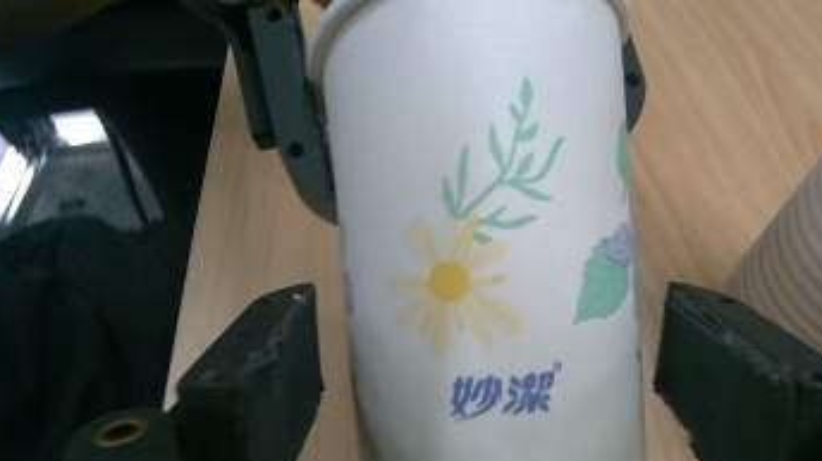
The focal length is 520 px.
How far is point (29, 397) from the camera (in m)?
0.221
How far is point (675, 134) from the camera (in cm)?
28.6
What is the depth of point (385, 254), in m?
0.103
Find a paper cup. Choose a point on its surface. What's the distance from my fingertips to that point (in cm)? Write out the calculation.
Where the fingertips would meet: pixel (484, 316), depth ≈ 11.2 cm
Paper cup: pixel (471, 89), depth ≈ 9.4 cm
Ahead = object depth − fingertip depth = 9.4 − 11.2 = -1.8 cm
Right of the fingertips ≈ -0.4 cm
Down from the fingertips ≈ -4.2 cm
Straight-line distance = √(ahead² + right² + down²) = √((-1.8)² + (-0.4)² + (-4.2)²) = 4.6 cm
